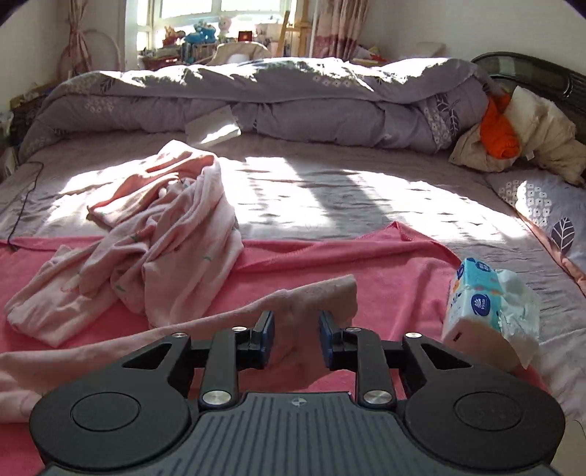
I need to know: is the surface at (149, 40) over 130 centimetres from the camera? Yes or no?
yes
Check whether the surface at (192, 278) lies at a greater depth than the surface at (478, 212). Yes or no?
no
Based on this photo, what's the distance between the surface at (149, 40) and the surface at (453, 137)? A rough figure will do. Spell it out.
two hundred ninety-two centimetres
For this image, determine the depth of the surface at (306, 97). A rough figure will do. Spell it out.
sixty-nine centimetres
What's the camera's distance to the surface at (472, 174)? A rough figure will do. Spell it out.
sixty-nine centimetres
